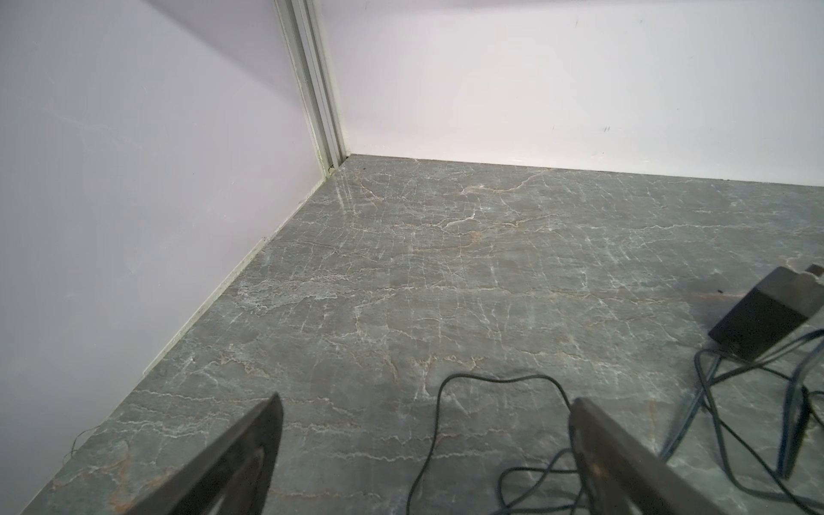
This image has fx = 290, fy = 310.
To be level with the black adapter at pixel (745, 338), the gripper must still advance 3.3 in.
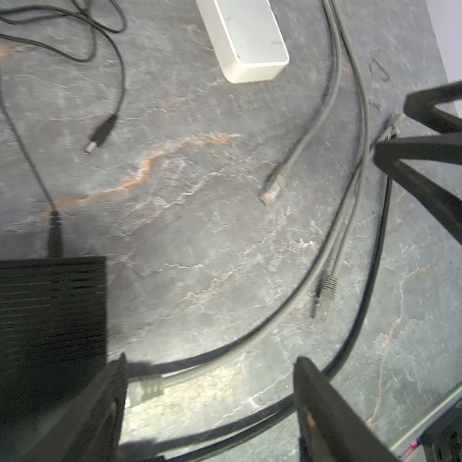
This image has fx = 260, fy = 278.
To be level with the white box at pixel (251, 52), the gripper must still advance 8.6 in.
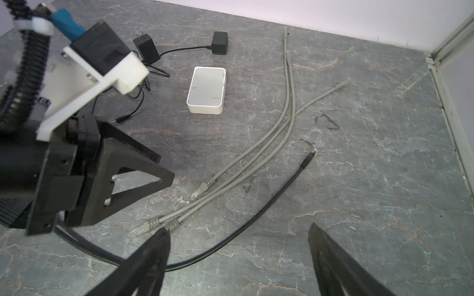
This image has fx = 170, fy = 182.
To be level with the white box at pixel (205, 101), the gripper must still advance 10.4 in.
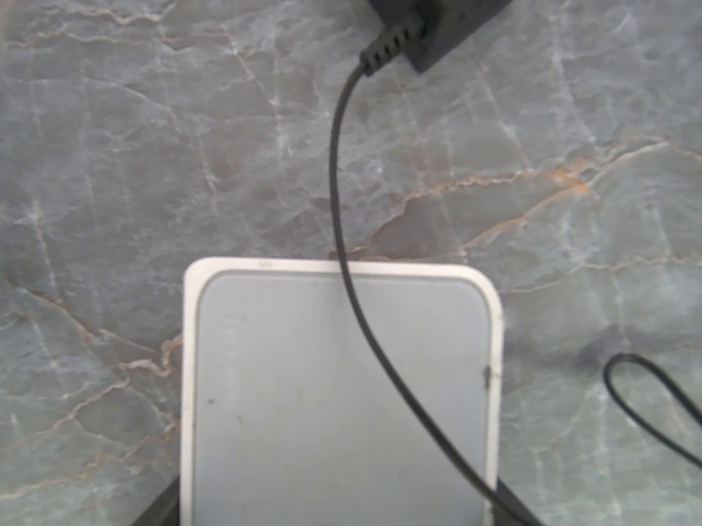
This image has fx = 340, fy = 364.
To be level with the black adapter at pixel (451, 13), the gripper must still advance 1.4 in.
